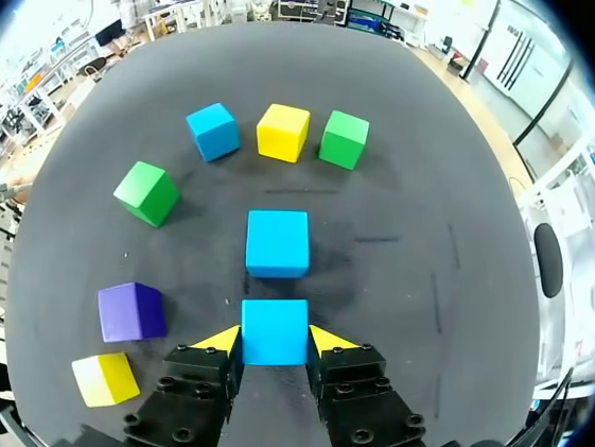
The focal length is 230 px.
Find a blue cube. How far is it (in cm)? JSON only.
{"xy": [274, 324], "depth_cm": 9.3}
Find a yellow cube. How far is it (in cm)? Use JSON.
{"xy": [283, 132], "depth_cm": 13.5}
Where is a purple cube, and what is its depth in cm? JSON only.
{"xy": [133, 310], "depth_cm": 9.2}
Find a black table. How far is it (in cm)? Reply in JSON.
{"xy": [435, 267], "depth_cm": 13.8}
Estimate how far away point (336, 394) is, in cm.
5.9
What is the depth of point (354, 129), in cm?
13.8
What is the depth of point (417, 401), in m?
0.106
